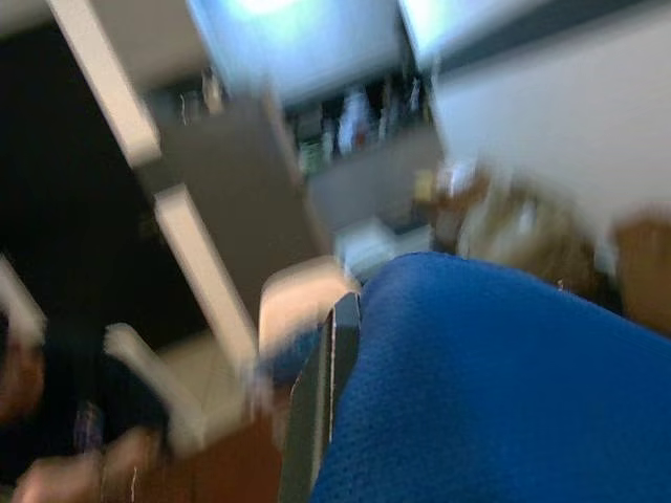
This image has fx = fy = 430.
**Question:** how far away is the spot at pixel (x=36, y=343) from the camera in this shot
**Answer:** 85.1 cm

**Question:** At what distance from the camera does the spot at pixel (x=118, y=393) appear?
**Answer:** 95.1 cm

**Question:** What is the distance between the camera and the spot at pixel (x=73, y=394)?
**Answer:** 90.5 cm

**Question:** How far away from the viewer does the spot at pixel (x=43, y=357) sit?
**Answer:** 86.5 cm

